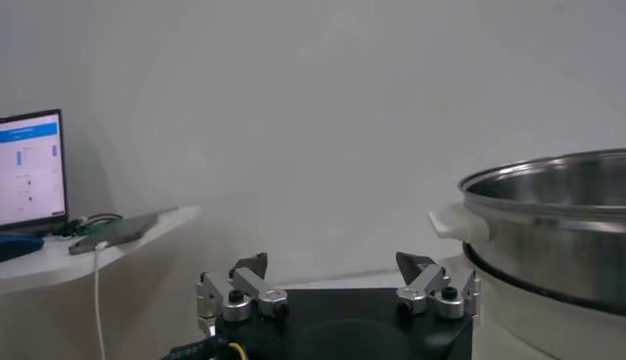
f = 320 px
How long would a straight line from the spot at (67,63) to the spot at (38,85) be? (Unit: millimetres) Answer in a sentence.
It's about 94mm.

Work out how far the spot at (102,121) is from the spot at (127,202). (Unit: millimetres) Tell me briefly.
Straight line: 196mm.

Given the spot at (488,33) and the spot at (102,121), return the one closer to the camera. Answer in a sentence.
That would be the spot at (488,33).

